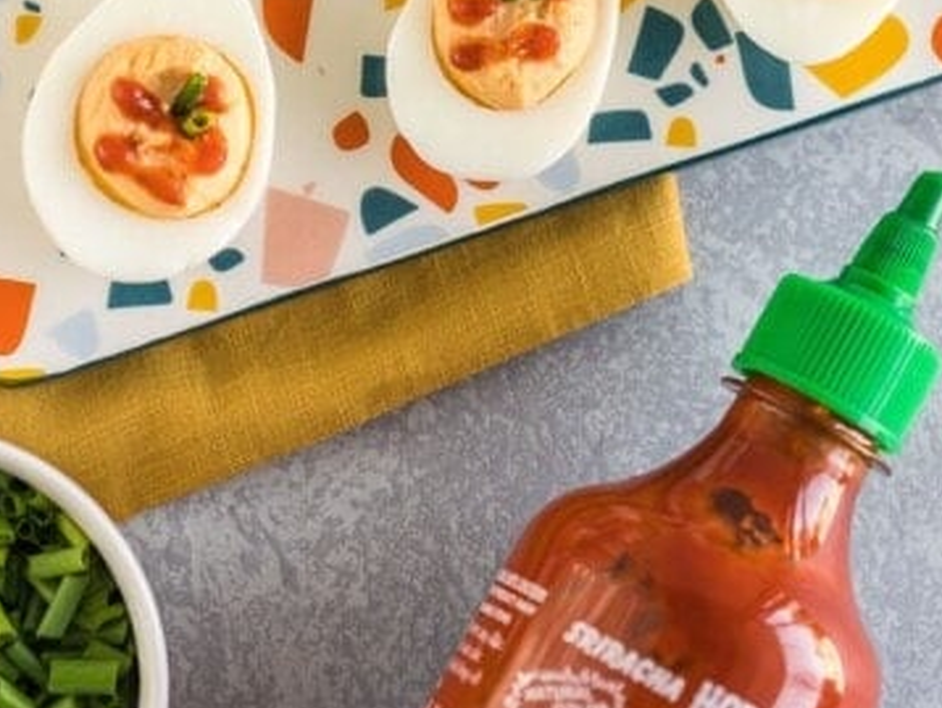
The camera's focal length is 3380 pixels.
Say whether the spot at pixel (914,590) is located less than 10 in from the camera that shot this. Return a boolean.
false
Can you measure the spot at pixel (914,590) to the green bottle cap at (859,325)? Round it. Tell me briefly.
Close to 4 in.
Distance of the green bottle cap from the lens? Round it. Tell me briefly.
22 in, roughly.
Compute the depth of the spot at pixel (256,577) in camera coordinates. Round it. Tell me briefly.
Around 25 in.
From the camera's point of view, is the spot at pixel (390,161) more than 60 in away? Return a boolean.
false
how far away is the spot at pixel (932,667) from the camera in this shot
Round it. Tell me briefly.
That's 25 in.
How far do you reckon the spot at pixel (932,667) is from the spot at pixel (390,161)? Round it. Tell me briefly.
I get 6 in.
